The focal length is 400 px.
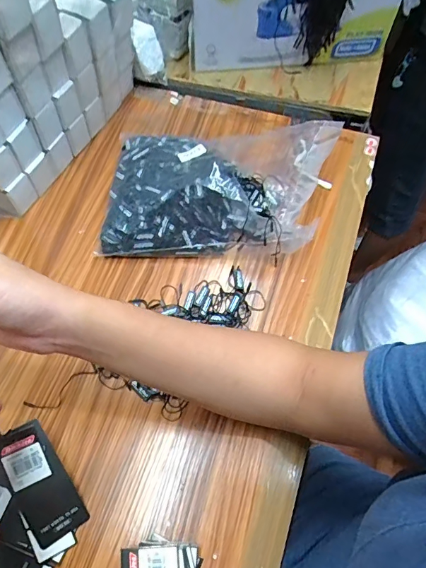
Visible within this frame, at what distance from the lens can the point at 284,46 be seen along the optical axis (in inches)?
24.79

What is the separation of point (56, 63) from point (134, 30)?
0.147 meters

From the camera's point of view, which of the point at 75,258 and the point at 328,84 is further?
the point at 328,84

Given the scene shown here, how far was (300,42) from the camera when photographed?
627 mm

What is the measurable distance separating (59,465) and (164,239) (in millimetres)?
273

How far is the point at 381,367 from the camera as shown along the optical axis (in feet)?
0.948

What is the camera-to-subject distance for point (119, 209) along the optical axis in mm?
483

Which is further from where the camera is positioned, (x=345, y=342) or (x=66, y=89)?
(x=345, y=342)

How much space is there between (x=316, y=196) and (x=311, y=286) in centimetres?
13.4

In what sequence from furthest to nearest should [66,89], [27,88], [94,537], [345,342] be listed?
1. [345,342]
2. [66,89]
3. [27,88]
4. [94,537]

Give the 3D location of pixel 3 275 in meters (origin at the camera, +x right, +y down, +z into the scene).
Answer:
(-0.124, -0.003, 0.231)

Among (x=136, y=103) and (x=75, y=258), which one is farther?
(x=136, y=103)

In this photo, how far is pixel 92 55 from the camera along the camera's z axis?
53.1cm

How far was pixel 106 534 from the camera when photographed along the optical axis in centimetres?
34.0

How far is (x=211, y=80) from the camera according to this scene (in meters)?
0.645

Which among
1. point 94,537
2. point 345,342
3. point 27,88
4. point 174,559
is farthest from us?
point 345,342

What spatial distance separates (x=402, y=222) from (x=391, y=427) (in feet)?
3.497

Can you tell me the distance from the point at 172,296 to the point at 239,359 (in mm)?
178

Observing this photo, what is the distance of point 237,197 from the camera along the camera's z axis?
45.9 cm

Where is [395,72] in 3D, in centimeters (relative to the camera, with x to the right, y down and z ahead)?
(34.8, -39.4, 87.8)

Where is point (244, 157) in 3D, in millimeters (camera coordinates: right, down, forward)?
(37, -154, 544)

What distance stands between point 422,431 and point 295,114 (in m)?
0.502

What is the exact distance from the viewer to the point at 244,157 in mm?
544
